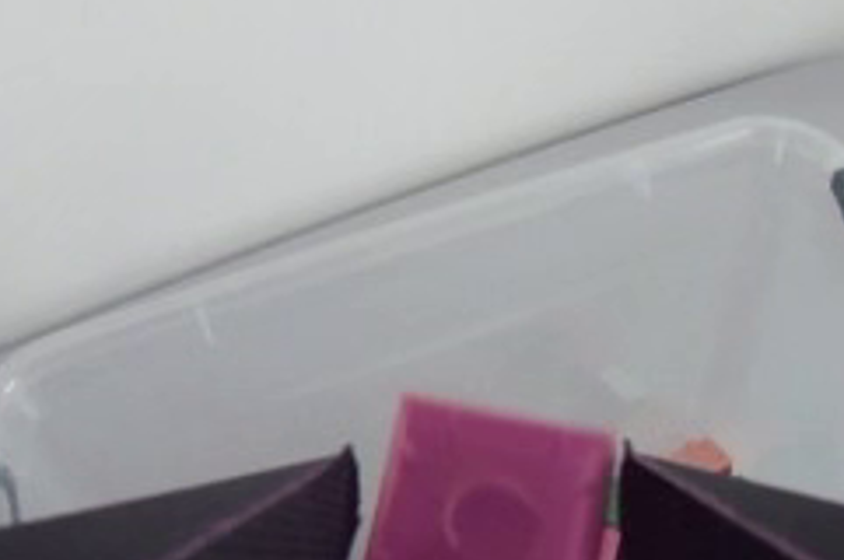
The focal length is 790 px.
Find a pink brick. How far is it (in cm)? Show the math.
Position in the image: (492, 491)
Opposite edges: (378, 500), (598, 542)
Size in pixels = √((598 − 378)² + (542 − 500)²) = 224 px
Real size ≈ 2.7 cm
Distance = focal length × real size / size in pixels = 790 × 2.7 / 224 = 9.5 cm
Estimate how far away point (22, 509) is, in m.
0.17
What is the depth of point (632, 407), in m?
0.31
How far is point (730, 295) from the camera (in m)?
0.30
